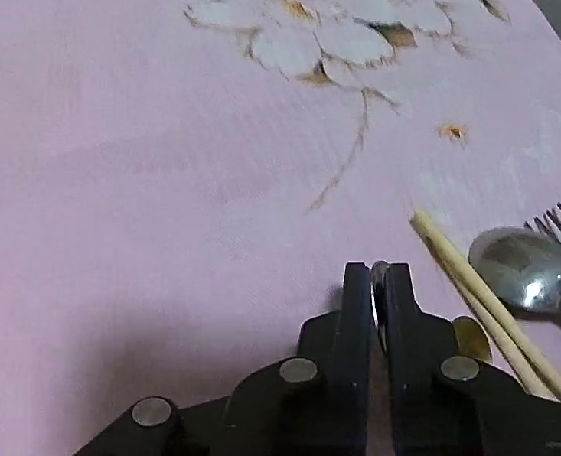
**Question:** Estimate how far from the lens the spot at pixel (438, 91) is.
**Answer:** The spot at pixel (438, 91) appears at a camera distance of 194 millimetres.

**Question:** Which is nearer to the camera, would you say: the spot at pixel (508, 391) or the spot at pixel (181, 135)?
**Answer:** Checking the spot at pixel (508, 391) against the spot at pixel (181, 135), the one with less depth is the spot at pixel (508, 391).

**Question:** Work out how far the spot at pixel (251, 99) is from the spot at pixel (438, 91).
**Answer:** Going straight from the spot at pixel (251, 99) to the spot at pixel (438, 91) covers 84 millimetres.

